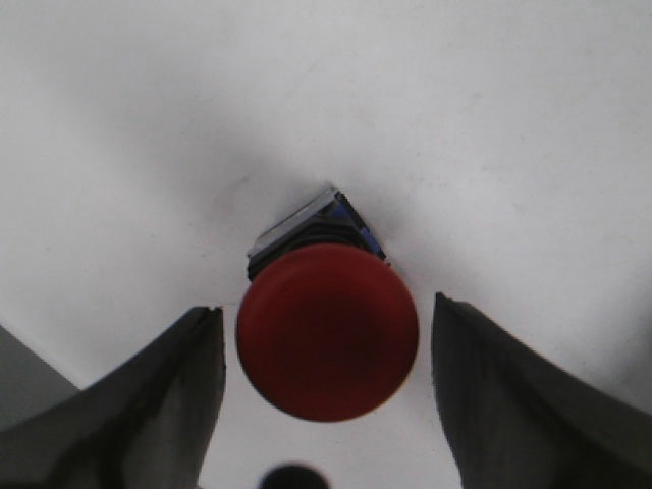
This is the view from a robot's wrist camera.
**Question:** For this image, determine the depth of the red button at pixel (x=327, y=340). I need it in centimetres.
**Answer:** 10.2 centimetres or so.

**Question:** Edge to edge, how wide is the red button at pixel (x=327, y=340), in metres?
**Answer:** Close to 0.037 metres.

